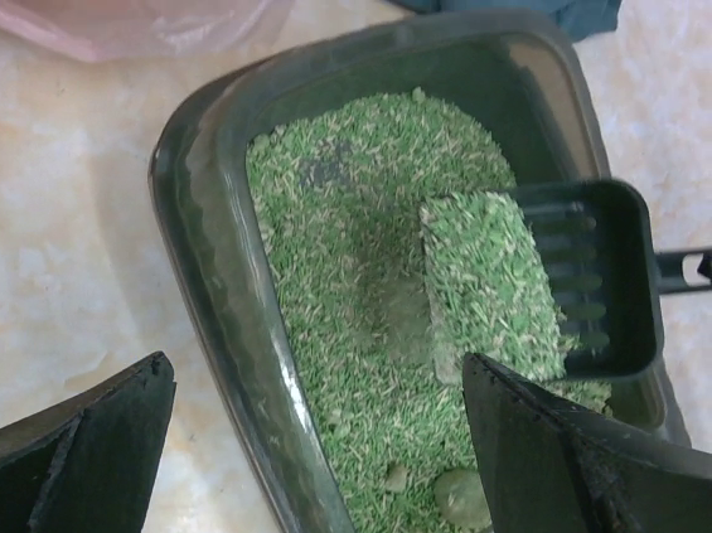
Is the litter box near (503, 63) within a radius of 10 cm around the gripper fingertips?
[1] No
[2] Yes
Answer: 1
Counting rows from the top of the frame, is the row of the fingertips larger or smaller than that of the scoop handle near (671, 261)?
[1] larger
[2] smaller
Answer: 1
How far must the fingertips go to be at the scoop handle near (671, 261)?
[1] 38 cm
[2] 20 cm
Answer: 2
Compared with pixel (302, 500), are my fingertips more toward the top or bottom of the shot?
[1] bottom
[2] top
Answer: 2
